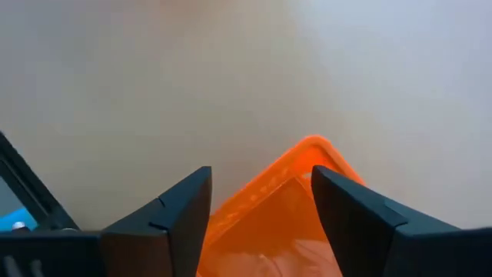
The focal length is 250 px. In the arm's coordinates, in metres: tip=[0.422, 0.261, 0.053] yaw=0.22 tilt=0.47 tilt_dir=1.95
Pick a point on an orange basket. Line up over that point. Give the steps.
Orange basket: at (265, 241)
Where the gripper would land: (268, 174)
Offset right in the picture ≈ -0.002 m
Offset up in the picture ≈ -0.046 m
Picture right, in the arm's axes = (cos(yaw), sin(yaw)) = (cos(0.22), sin(0.22)) = (0.976, 0.218)
Picture up, in the arm's axes = (-sin(yaw), cos(yaw)) = (-0.218, 0.976)
Move = offset right × picture right + offset up × picture up = -0.002 × (0.976, 0.218) + (-0.046) × (-0.218, 0.976) = (0.008, -0.045) m
Goal = tip + move = (0.422, 0.261) + (0.008, -0.045) = (0.430, 0.216) m
Length of the move = √(0.008² + (-0.045)²) = 0.046 m
Lined up to begin with (within 0.02 m)? 0.046 ≥ 0.02, so no
